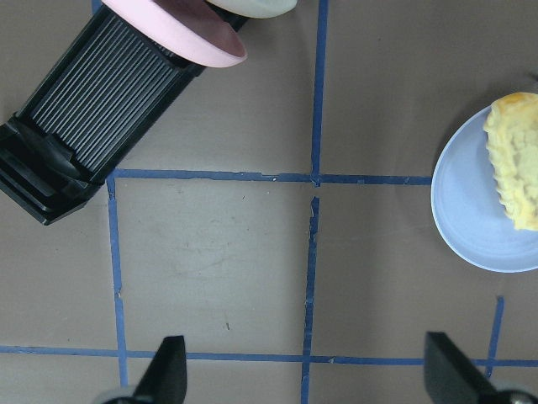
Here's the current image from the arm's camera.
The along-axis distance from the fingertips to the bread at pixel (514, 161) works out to twenty-five centimetres.
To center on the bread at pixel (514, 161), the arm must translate right.
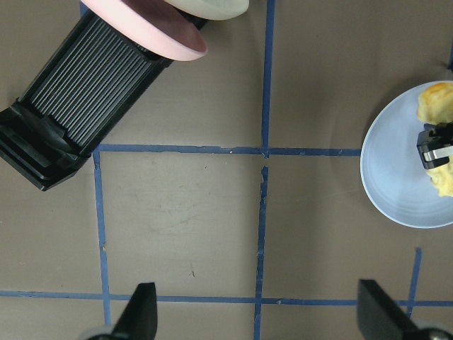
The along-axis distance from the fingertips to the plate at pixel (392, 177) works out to thirty-one centimetres.
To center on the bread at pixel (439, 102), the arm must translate right.
